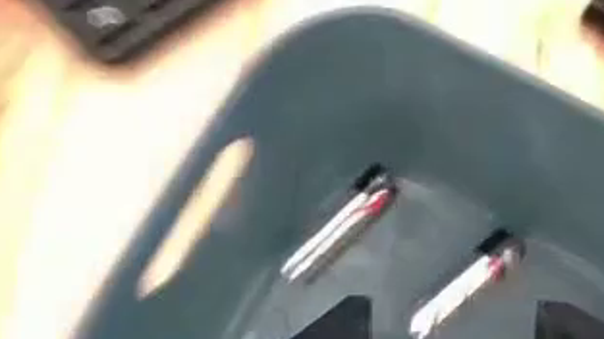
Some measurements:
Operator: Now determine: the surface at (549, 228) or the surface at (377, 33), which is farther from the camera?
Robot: the surface at (549, 228)
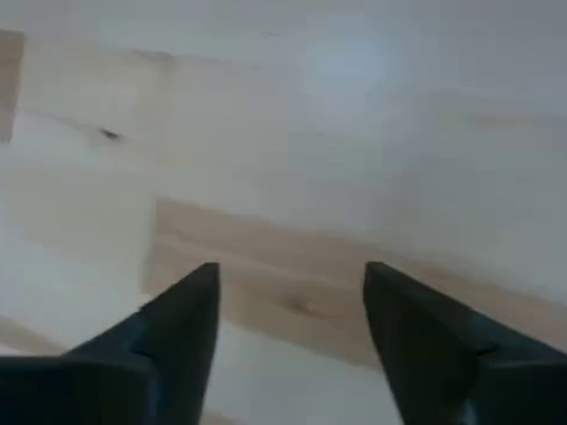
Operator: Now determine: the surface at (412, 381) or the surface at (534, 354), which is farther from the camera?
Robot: the surface at (412, 381)
